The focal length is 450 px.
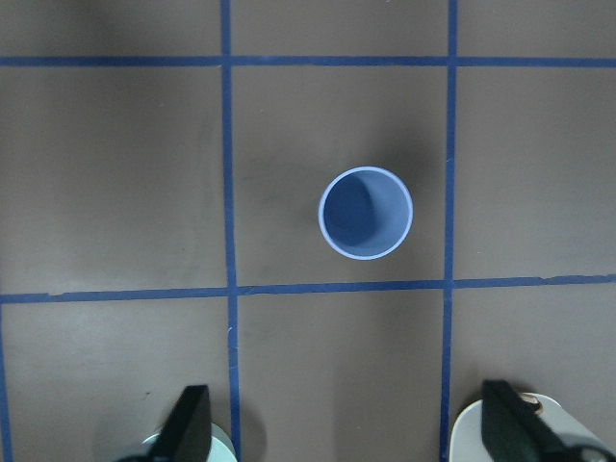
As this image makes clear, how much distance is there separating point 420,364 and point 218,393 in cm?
22.5

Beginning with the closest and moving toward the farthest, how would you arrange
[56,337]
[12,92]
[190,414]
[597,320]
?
[190,414]
[12,92]
[56,337]
[597,320]

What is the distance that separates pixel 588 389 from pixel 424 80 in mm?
402

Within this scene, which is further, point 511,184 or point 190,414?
point 511,184

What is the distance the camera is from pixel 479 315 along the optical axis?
1.639 feet

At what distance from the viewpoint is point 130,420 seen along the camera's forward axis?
1.594 ft

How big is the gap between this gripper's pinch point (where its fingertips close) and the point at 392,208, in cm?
27.6

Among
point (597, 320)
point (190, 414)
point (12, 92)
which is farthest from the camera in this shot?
point (597, 320)

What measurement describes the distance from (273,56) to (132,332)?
1.064 feet

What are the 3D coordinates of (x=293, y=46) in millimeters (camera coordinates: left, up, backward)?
(17, 188, -456)

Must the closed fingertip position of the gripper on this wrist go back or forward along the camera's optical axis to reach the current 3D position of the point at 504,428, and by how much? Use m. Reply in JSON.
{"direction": "back", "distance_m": 0.032}

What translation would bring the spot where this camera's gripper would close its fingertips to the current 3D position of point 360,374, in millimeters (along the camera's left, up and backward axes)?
(-44, -102, -338)

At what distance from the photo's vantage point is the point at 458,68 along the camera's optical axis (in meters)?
0.469

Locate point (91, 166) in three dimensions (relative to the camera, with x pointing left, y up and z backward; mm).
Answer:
(222, 65, -455)

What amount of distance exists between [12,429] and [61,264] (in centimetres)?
19.1

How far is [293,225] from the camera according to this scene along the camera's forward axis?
0.475 metres

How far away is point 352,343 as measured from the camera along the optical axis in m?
0.493

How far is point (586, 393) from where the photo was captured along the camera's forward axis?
51.9 cm

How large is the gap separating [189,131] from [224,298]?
7.03 inches

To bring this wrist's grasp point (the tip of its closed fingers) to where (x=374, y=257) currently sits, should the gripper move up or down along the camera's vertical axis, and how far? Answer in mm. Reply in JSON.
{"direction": "up", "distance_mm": 35}

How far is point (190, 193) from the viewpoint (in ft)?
1.524

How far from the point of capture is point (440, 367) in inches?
19.81

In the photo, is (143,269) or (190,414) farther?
(143,269)

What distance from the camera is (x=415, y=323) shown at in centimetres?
49.6

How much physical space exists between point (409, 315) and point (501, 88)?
0.862ft

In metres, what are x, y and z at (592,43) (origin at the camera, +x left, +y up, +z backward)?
(-0.302, 0.200, -0.475)
